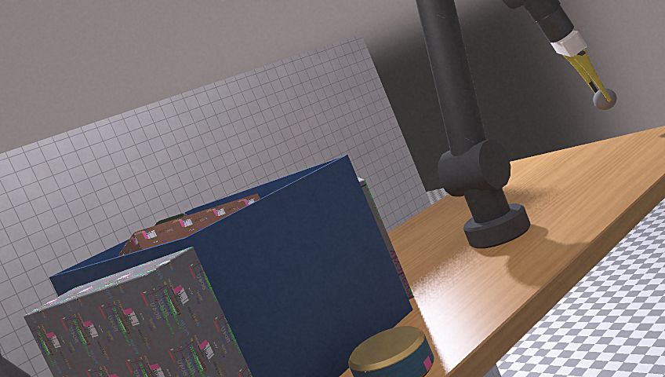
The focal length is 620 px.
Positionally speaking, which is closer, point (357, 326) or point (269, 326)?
point (269, 326)

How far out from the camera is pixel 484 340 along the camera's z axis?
643 millimetres

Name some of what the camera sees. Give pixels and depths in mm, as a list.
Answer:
- can (393, 354): 612 mm
- ball (603, 101): 1222 mm

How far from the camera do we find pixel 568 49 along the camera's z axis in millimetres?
1170

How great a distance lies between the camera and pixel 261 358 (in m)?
0.64

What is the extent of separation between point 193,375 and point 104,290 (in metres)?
0.10

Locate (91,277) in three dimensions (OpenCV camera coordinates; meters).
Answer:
(-0.304, 0.112, 0.783)

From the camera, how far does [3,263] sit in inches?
43.91

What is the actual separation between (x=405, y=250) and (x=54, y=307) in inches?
26.59

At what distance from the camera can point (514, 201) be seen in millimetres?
1128

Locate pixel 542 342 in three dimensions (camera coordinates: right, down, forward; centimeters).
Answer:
(85.7, 62.7, 254.2)

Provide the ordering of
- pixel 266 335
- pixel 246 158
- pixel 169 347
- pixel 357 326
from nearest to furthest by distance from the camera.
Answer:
pixel 169 347, pixel 266 335, pixel 357 326, pixel 246 158

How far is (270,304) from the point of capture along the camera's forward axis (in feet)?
2.17

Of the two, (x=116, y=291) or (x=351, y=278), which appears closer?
(x=116, y=291)

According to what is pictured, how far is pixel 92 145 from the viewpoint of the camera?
1239 mm

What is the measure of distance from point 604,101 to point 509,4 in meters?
0.27

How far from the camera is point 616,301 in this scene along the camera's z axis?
2.62 meters

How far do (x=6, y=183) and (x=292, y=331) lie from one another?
0.74 m
